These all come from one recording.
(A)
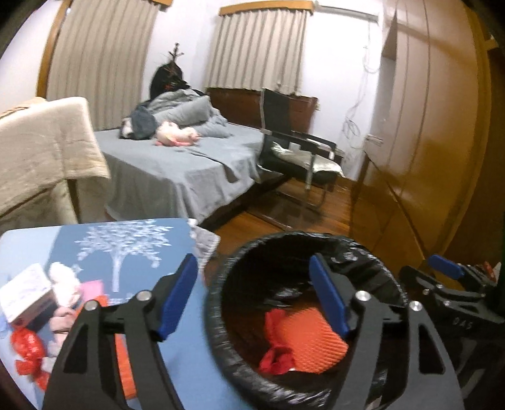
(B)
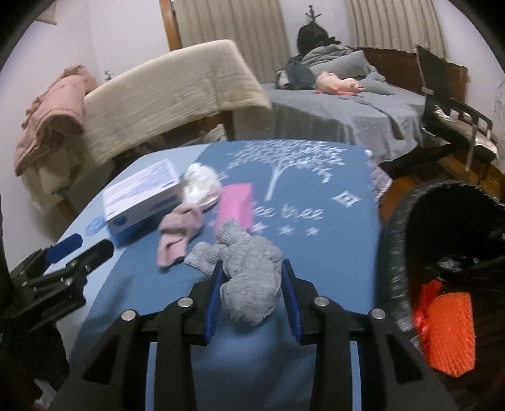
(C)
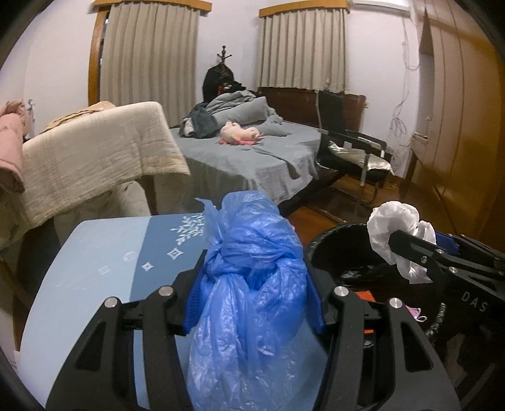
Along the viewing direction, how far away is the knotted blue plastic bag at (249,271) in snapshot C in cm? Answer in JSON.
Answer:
{"estimate_cm": 9}
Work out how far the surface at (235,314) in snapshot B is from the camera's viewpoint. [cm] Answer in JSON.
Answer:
{"estimate_cm": 9}
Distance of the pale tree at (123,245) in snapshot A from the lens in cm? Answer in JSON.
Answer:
{"estimate_cm": 31}
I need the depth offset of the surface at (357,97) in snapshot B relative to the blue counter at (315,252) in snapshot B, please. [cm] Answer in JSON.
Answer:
{"estimate_cm": 65}
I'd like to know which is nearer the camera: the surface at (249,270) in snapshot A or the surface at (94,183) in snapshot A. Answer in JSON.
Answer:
{"estimate": "surface at (249,270) in snapshot A"}
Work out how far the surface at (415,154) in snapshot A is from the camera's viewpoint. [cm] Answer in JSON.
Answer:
{"estimate_cm": 48}
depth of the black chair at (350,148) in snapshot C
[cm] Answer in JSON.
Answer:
{"estimate_cm": 136}
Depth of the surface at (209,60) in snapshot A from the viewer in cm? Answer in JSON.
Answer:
{"estimate_cm": 255}
